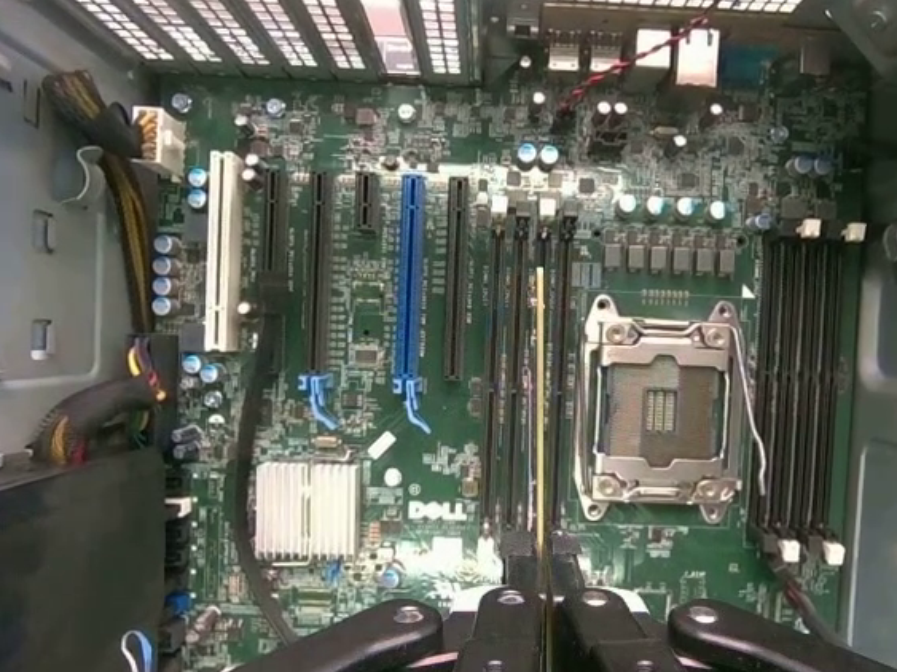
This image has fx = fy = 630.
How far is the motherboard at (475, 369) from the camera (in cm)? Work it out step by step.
Actual size ≈ 30.3 cm
Edge pixels: (181, 380), (851, 357)
Size in the image = sqrt((851 - 181)^2 + (380 - 357)^2) = 670 px
Depth = focal length * actual size / size in the image = 630 * 30.3 / 670 = 28.5 cm
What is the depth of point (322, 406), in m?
0.278
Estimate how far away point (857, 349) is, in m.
0.292
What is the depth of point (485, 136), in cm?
28.3
